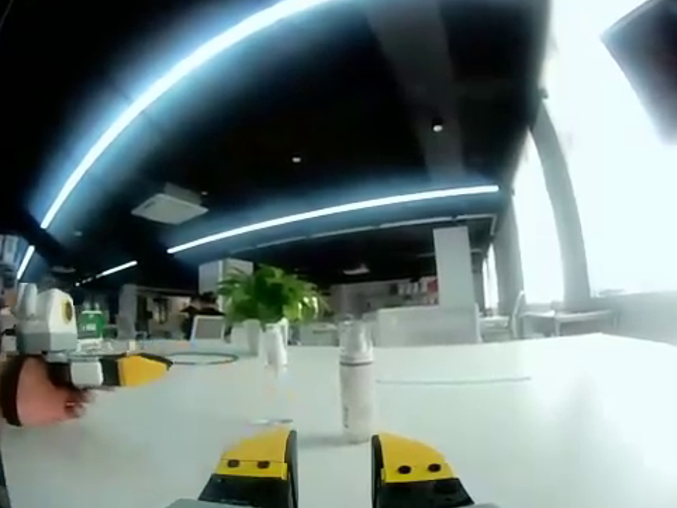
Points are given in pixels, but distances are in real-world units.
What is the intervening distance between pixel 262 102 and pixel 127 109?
1236mm

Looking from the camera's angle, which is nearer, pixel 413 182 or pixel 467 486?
pixel 467 486

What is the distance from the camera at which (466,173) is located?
3609mm

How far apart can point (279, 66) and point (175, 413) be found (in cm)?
245.8

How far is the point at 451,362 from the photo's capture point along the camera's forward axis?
0.682 metres

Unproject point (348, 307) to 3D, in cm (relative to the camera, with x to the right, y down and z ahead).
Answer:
(16.6, 89.9, 498.4)

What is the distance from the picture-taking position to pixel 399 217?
5015mm

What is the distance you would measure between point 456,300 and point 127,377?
17.662ft

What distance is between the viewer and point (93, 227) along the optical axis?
3843 mm

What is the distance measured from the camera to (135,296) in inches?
186.95

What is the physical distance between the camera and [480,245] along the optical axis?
5.545 metres

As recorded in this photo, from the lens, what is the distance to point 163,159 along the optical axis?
2.931 metres

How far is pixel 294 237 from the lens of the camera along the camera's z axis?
5.325 meters

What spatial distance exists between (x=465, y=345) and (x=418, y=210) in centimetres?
396.7

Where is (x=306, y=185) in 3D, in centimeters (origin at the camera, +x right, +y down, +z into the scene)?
(-42.3, -91.4, 386.8)

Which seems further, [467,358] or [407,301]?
[407,301]

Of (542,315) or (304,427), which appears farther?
(542,315)

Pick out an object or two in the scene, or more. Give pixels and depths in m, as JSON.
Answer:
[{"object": "bottle", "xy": [356, 382], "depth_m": 0.265}]
